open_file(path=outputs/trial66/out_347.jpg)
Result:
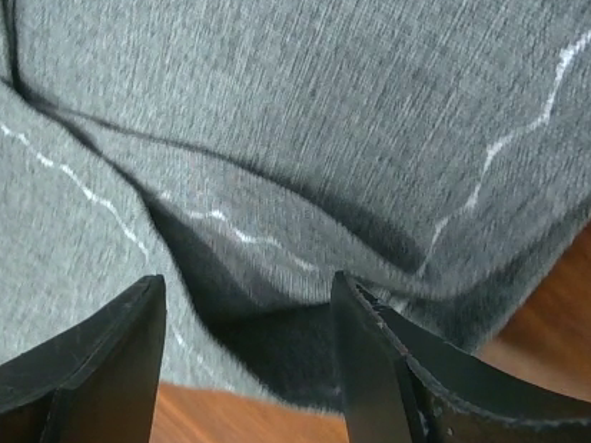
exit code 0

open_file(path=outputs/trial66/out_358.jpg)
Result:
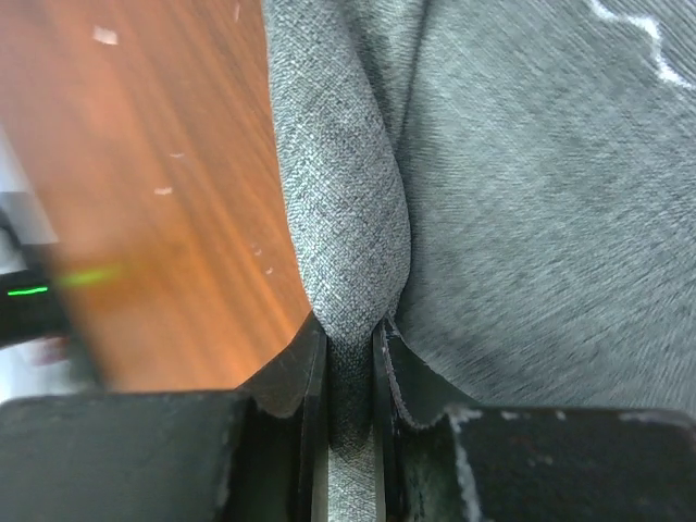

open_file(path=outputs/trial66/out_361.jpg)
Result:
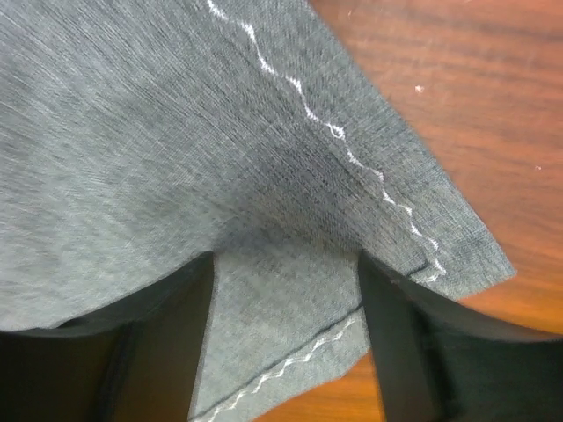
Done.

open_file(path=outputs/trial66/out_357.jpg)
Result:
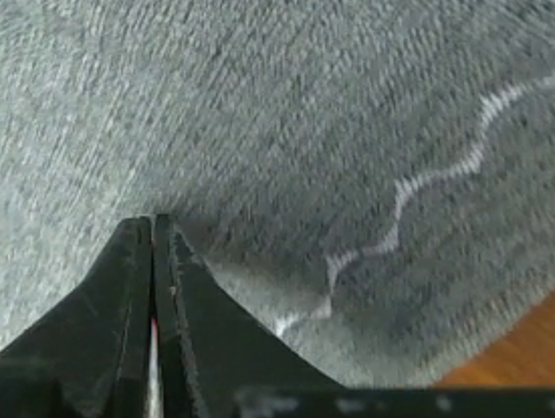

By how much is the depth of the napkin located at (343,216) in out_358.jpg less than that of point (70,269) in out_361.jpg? 49 mm
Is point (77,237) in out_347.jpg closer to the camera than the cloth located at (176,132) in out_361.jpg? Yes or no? no
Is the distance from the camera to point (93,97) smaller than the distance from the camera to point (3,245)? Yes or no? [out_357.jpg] yes
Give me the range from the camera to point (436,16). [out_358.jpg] 118 mm
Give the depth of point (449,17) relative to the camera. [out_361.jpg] 118 mm
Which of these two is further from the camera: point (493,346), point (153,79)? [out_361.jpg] point (153,79)
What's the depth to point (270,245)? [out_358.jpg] 189 mm
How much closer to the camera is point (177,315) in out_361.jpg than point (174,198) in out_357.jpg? 49 mm
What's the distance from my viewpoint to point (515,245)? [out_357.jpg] 121 mm
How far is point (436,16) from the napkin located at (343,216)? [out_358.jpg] 62 mm
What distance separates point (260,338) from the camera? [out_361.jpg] 186 mm
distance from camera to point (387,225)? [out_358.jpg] 120 mm
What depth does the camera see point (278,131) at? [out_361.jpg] 135 mm
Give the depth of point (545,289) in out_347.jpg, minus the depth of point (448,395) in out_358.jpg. 54 mm
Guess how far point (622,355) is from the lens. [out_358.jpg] 110 mm
